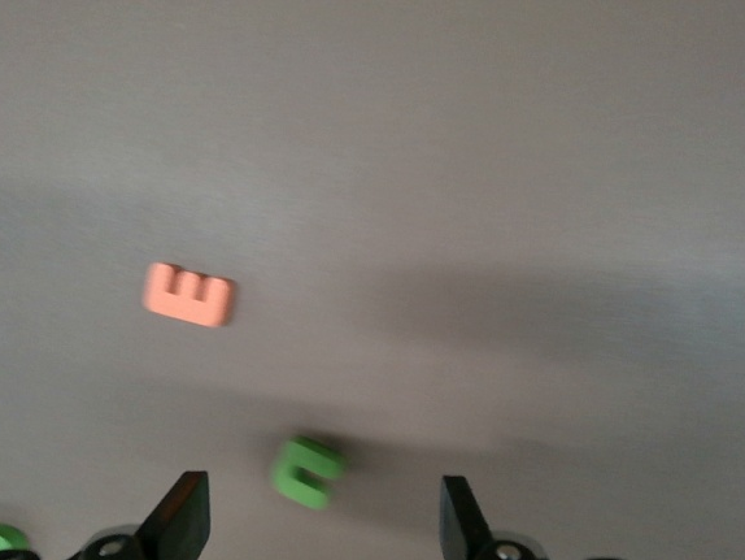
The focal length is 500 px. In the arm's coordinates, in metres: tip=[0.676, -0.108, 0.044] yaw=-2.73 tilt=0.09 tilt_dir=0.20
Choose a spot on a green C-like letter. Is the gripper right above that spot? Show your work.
Green C-like letter: at (305, 470)
Spot straight below the gripper: (338, 464)
Gap right in the image ≈ -0.014 m
Gap up in the image ≈ -0.006 m
Image right, in the arm's axes = (cos(yaw), sin(yaw)) = (cos(-2.73), sin(-2.73)) = (-0.916, -0.400)
Image up, in the arm's axes = (-sin(yaw), cos(yaw)) = (0.400, -0.916)
Move = gap right × image right + gap up × image up = -0.014 × (-0.916, -0.400) + (-0.006) × (0.400, -0.916) = (0.010, 0.011) m
Target = tip + move = (0.676, -0.108) + (0.010, 0.011) = (0.686, -0.097) m
Length of the move = √(0.010² + 0.011²) = 0.015 m
Lined up (within 0.02 m)? 0.015 < 0.02, so yes
